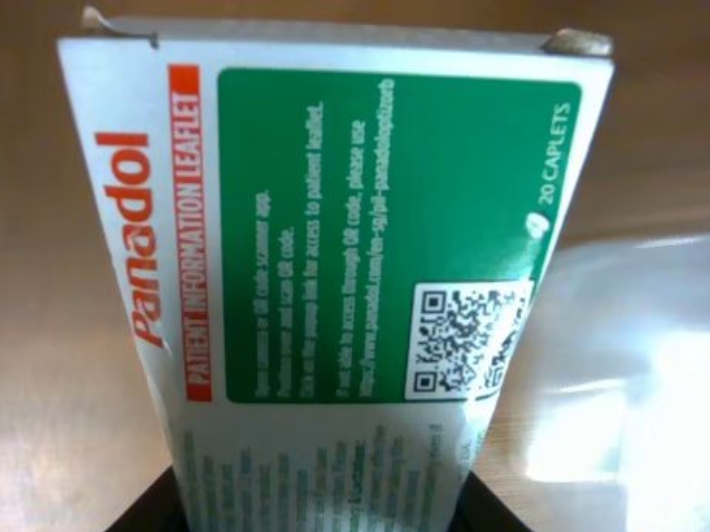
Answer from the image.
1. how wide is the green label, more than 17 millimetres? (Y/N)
Y.
